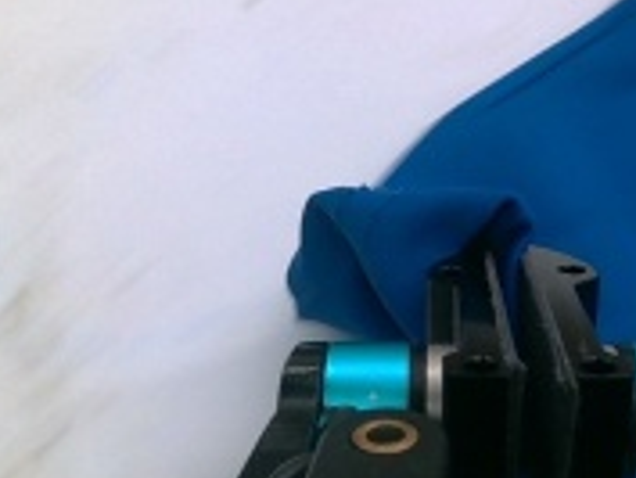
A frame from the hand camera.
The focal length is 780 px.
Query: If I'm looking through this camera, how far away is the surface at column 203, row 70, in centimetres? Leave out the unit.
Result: 22.9
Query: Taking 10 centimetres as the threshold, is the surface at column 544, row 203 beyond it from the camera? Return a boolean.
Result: true
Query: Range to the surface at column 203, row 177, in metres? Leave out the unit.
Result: 0.201
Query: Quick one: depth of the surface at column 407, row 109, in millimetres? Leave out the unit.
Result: 210
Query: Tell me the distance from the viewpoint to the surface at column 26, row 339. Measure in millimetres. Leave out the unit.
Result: 174
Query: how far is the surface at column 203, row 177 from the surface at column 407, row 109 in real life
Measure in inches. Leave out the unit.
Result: 2.2
